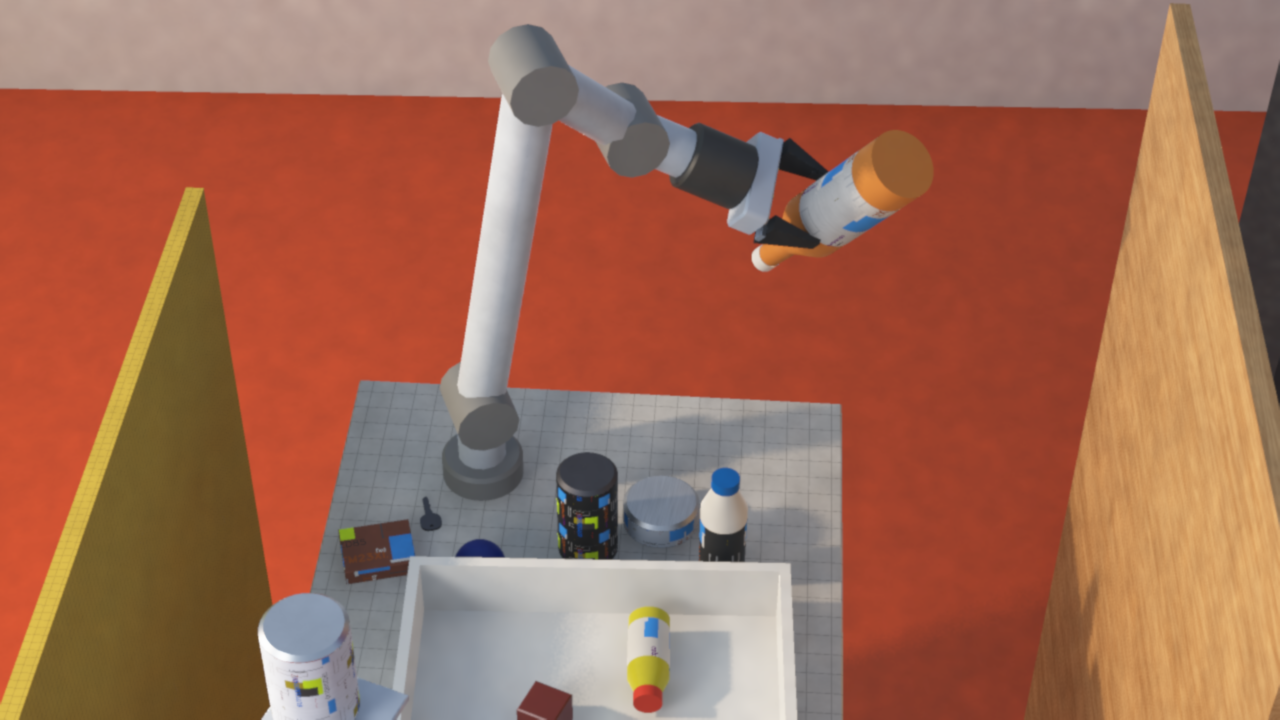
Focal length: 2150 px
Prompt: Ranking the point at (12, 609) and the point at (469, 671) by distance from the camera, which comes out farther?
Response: point at (12, 609)

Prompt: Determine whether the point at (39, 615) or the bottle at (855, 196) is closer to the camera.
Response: point at (39, 615)

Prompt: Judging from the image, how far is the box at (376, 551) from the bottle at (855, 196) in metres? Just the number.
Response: 0.64

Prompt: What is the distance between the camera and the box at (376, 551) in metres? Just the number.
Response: 2.34

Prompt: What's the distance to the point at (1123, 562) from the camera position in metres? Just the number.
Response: 2.26

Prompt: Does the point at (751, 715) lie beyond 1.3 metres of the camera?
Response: yes

